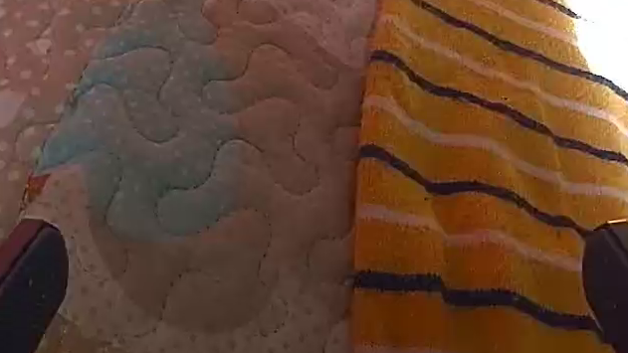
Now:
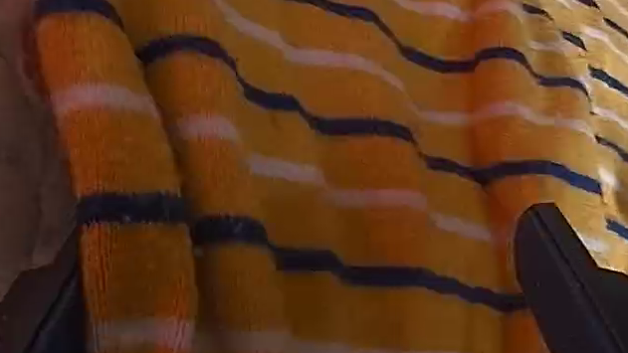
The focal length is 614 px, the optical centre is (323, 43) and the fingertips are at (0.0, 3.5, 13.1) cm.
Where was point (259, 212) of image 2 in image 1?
[523, 289]
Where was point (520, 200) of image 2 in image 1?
out of view
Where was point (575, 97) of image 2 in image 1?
out of view
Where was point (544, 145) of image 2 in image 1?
out of view
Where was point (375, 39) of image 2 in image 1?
[624, 174]
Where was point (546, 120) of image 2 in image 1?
out of view
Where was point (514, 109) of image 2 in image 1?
out of view
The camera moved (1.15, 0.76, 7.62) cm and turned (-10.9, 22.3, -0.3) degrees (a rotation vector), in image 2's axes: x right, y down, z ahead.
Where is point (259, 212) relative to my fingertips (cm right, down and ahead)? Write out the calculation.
Same point in image 1: (523, 289)
Lens distortion: too large to triangulate
Estimated depth ≈ 12.3 cm
Right of the camera = (x - centre x) · depth / focal length = (259 - 323) · 12.3 / 614 = -1.3 cm
Down from the camera = (y - centre y) · depth / focal length = (212 - 43) · 12.3 / 614 = 3.4 cm
Offset = (right, down, depth) - fingertips = (-1.3, 3.4, 12.3) - (0.0, 3.5, 13.1) = (-1.3, -0.1, -0.8) cm
If I closed now, would that point be between the fingertips? yes
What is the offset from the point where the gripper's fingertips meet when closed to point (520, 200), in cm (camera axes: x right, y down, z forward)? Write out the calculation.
Same point in image 1: out of view, so can't triangulate
Estimated depth ≈ 16.8 cm
Right of the camera ≈ 5.7 cm
Down from the camera ≈ 4.6 cm
Offset = (right, down, depth) - fingertips = (5.7, 4.6, 16.8) - (0.0, 3.5, 13.1) = (5.7, 1.1, 3.7) cm
If I closed now, would that point be between the fingertips? no
